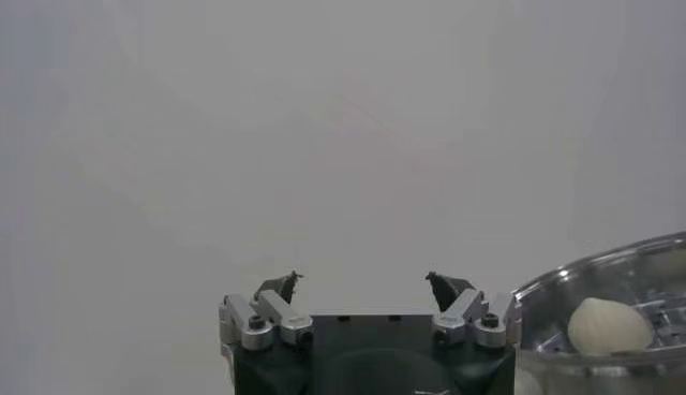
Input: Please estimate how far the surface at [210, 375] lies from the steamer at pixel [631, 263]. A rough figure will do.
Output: 0.60 m
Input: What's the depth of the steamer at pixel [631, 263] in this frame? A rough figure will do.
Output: 0.43 m
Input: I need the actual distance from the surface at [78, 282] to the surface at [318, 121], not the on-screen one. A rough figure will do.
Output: 0.43 m
